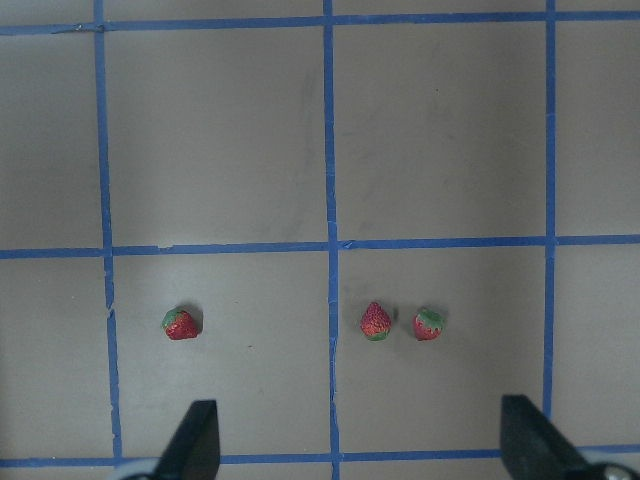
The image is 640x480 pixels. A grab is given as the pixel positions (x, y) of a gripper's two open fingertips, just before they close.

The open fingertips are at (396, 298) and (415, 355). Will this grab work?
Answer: No

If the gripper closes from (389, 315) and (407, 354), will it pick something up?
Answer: No

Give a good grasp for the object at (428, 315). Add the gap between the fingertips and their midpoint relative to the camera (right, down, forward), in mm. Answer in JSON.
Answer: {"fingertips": [[404, 340], [443, 305]], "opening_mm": 56, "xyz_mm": [110, 87, 497]}

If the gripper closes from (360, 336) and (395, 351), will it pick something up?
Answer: No

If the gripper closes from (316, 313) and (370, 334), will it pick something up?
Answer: No

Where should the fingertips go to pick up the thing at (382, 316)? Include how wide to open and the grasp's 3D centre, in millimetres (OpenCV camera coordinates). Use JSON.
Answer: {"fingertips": [[353, 312], [396, 329]], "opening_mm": 50, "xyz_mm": [57, 85, 497]}

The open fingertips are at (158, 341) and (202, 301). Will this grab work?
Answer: Yes

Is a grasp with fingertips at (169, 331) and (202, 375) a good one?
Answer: No

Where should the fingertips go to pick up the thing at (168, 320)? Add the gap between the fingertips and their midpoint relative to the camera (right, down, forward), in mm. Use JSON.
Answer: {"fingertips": [[164, 302], [200, 344]], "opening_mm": 60, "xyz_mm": [-149, 87, 497]}

